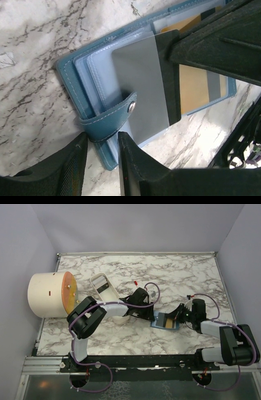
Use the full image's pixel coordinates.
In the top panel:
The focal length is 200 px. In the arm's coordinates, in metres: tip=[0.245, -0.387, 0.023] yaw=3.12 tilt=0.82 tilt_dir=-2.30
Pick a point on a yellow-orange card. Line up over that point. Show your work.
Yellow-orange card: pixel (192, 86)
Going straight down, the gripper lands at: (102, 135)
Error right in the picture ≈ 0.083 m
Error up in the picture ≈ 0.032 m
Picture right, in the arm's axes = (cos(yaw), sin(yaw)) = (cos(3.12), sin(3.12)) = (-1.000, 0.022)
Picture up, in the arm's axes = (-sin(yaw), cos(yaw)) = (-0.022, -1.000)
Move = error right · picture right + error up · picture up = 0.083 · (-1.000, 0.022) + 0.032 · (-0.022, -1.000) = (-0.084, -0.030) m
New position = tip + move = (0.245, -0.387) + (-0.084, -0.030) = (0.161, -0.417) m
Length of the move = √((-0.084)² + (-0.030)²) = 0.089 m
Lined up to begin with (within 0.02 m)? 0.089 ≥ 0.02, so no
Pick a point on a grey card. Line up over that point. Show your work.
Grey card: pixel (140, 90)
Going straight down, the gripper lands at: (102, 135)
Error right in the picture ≈ 0.029 m
Error up in the picture ≈ 0.033 m
Picture right, in the arm's axes = (cos(yaw), sin(yaw)) = (cos(3.12), sin(3.12)) = (-1.000, 0.022)
Picture up, in the arm's axes = (-sin(yaw), cos(yaw)) = (-0.022, -1.000)
Move = error right · picture right + error up · picture up = 0.029 · (-1.000, 0.022) + 0.033 · (-0.022, -1.000) = (-0.030, -0.032) m
New position = tip + move = (0.245, -0.387) + (-0.030, -0.032) = (0.215, -0.419) m
Length of the move = √((-0.030)² + (-0.032)²) = 0.044 m
Lined up to begin with (within 0.02 m)? 0.044 ≥ 0.02, so no
